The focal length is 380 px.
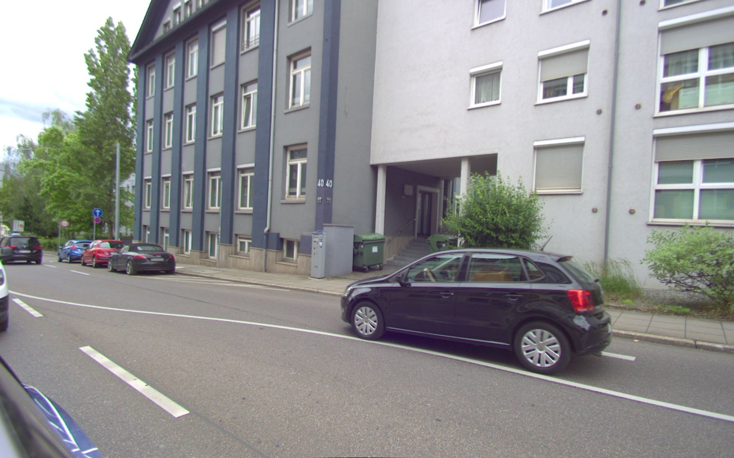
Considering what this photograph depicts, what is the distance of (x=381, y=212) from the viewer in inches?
635

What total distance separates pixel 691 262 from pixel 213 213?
1885 cm

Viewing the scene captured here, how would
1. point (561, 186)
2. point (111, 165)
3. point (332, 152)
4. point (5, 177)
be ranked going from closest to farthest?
point (561, 186), point (332, 152), point (111, 165), point (5, 177)

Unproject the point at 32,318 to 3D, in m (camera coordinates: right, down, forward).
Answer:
(-5.94, 1.60, 6.89)

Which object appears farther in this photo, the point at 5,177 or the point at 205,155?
the point at 5,177

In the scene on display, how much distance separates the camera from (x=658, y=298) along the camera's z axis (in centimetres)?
389

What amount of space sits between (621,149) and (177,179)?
71.0 ft

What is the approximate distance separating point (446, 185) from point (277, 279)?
1067cm

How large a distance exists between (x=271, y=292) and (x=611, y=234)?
977 centimetres

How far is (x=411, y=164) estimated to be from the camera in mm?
16803

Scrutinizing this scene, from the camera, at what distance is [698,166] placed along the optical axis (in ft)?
31.1

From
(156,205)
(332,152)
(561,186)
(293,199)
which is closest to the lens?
(561,186)

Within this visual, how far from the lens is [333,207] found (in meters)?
14.7

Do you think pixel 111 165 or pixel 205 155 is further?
pixel 111 165

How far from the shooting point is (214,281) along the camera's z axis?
14.7 meters

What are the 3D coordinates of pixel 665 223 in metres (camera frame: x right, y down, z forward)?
(7.76, -0.09, 9.73)

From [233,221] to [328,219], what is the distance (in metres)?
6.55

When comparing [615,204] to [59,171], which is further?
[59,171]

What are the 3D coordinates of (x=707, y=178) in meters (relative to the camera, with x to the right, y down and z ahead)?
(8.61, -1.20, 9.48)

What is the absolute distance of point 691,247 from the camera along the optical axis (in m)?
8.18

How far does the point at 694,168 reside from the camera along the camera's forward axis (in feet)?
31.3

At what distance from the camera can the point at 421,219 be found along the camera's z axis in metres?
20.1

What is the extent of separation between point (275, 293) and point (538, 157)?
9.04 metres
